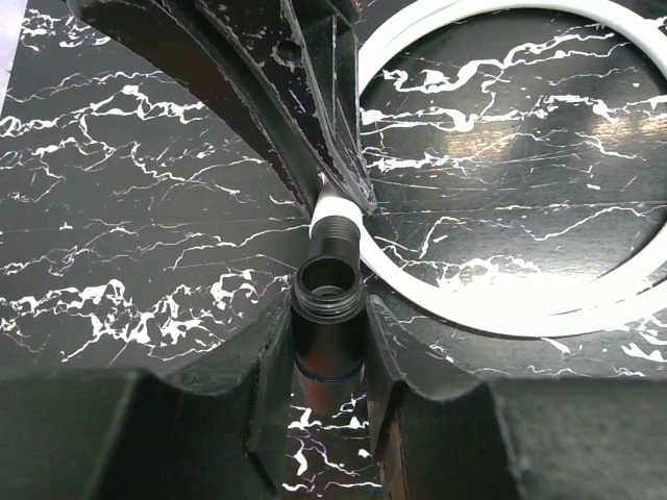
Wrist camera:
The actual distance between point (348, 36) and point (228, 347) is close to 14 cm.
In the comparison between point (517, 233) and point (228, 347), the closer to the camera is point (228, 347).
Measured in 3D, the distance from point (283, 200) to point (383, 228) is 9 cm.
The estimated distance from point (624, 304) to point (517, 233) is 8 cm.
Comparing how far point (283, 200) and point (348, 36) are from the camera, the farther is point (283, 200).
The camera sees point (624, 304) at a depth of 26 cm.
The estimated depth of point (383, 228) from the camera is 33 cm.
